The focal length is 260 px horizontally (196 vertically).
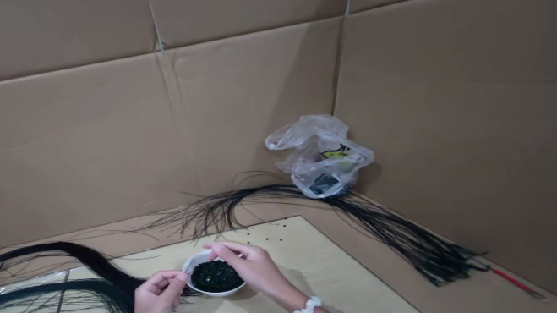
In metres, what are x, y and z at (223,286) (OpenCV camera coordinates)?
(-0.081, 0.285, 0.391)

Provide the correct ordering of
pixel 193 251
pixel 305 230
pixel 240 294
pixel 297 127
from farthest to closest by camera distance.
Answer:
pixel 297 127 → pixel 305 230 → pixel 193 251 → pixel 240 294

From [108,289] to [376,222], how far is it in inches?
22.27

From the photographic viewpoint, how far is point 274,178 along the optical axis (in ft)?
2.52

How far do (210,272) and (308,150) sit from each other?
48.3cm

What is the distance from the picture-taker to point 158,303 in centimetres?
26.5

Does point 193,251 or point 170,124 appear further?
point 170,124

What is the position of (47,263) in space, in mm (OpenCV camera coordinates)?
(-494, 292, 413)

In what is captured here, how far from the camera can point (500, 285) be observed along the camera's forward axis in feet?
1.47

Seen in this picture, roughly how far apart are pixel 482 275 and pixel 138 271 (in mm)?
559

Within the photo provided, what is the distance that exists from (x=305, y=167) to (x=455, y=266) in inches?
14.12

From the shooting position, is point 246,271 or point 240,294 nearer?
point 246,271

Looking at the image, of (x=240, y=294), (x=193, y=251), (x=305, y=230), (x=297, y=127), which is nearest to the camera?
(x=240, y=294)

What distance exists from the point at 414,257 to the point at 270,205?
1.015 feet

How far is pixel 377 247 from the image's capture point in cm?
52.7

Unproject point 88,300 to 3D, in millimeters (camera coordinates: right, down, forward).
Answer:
(-323, 326, 332)

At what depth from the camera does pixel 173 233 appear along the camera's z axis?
1.766ft

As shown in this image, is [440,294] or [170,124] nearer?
[440,294]

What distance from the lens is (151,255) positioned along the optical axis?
0.47m

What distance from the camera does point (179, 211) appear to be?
63.9cm

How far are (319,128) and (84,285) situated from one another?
24.95 inches

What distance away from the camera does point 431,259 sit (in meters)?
0.49

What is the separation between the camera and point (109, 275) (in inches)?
15.29
